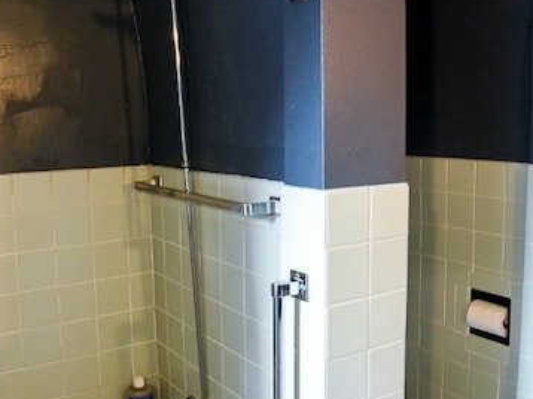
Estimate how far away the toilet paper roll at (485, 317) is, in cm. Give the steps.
Edge pixels: (471, 301), (507, 340)
Real size ≈ 16.2 cm
Size in the image = √((507 - 471)² + (340 - 301)²) = 53 px
Focal length ≈ 590 px
Depth = focal length · real size / size in the image = 590 · 16.2 / 53 = 180.3 cm
